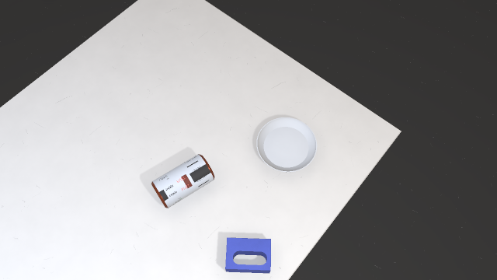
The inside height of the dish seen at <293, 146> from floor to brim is 1.6 cm.
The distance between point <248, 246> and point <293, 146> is 26.0 cm.
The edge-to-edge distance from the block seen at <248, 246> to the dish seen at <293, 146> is 15.5 cm.
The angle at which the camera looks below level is 64 degrees.
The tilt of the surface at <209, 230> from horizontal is 0 degrees.
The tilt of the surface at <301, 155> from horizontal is 1 degree.
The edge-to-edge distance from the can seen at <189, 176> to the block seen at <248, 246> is 12.3 cm.
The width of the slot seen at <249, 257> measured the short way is 2.6 cm.
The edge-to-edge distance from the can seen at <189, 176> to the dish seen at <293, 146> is 11.3 cm.
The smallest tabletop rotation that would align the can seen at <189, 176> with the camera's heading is 55 degrees.
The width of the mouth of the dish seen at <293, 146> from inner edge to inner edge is 13.4 cm.
